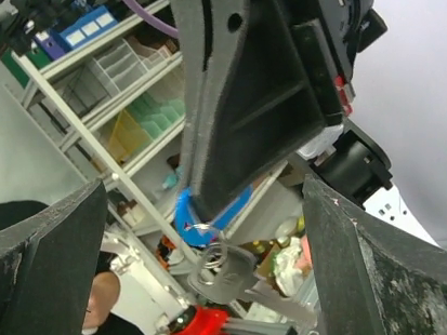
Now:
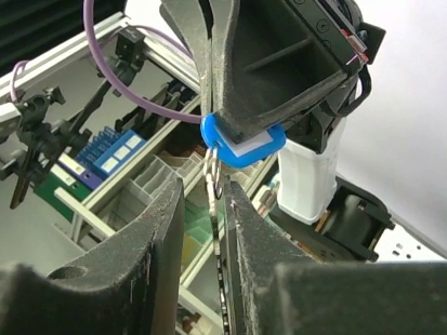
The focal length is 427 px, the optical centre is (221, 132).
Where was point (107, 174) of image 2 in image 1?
[71, 47]
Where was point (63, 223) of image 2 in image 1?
[15, 85]
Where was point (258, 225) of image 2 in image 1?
on the gripper
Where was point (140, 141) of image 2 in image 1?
[111, 20]
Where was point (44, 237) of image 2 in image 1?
out of view
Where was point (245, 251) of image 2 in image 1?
on the gripper
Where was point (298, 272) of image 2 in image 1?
on the gripper
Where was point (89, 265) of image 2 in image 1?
on the gripper
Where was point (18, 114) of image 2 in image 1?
out of view
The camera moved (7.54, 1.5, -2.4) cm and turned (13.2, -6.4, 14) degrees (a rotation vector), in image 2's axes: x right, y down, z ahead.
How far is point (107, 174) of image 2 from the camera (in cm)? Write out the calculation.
Match in image 1: (71, 47)
Lens distortion: small
Without the rotation = (71, 47) rotated by (-13.2, 6.4, -14) degrees = (120, 178)
Disparity in x = 120 - 107 = 13 px
Pixels from centre = 120 - 221 = -101 px
Depth = (focal length * move right - pixels from centre * move ahead) / disparity = (427 * 7.54 - (-101) * (-2.4)) / 13 = (3219.58 - 242.4) / 13 = 2977.18 / 13 = 229.0 cm
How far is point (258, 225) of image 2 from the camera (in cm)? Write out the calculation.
Match in image 1: it moves with the camera, so can't triangulate
Depth: about 10.0 cm
